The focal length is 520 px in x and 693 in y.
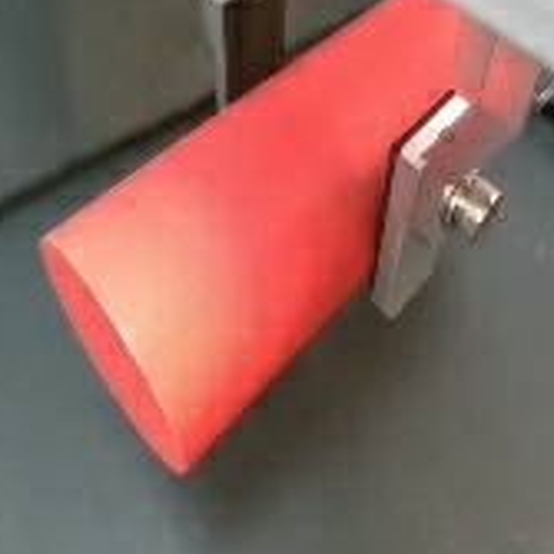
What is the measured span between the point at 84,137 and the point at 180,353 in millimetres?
134

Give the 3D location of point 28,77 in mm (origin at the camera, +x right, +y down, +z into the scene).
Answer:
(-96, -58, 203)

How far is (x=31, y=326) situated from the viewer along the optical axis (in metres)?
0.181

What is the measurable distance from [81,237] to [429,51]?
107 mm

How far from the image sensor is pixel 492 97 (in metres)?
0.109

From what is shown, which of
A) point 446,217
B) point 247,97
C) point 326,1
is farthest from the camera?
point 326,1

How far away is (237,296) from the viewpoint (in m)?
0.114

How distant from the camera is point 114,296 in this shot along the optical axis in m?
0.103

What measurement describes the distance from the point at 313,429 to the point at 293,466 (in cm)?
1.2

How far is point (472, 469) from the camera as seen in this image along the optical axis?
0.518 feet

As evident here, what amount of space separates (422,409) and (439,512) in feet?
0.086

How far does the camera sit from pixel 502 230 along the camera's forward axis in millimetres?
210

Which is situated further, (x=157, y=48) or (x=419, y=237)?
(x=157, y=48)

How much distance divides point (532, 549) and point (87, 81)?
20.3cm

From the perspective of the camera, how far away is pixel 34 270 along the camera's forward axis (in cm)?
19.4

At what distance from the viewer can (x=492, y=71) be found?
4.21 inches

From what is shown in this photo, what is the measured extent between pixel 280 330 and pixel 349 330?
0.066m

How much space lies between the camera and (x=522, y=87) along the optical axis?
10.3 centimetres

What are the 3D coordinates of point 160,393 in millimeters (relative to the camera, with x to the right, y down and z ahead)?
(-23, 17, 104)

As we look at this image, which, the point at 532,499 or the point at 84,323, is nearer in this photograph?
the point at 84,323

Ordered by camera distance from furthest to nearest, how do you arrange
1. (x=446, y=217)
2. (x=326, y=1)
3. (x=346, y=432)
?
(x=326, y=1), (x=346, y=432), (x=446, y=217)

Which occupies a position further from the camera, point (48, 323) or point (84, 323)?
point (48, 323)

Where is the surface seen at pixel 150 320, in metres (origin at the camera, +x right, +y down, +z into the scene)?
(-0.025, 0.007, 0.104)
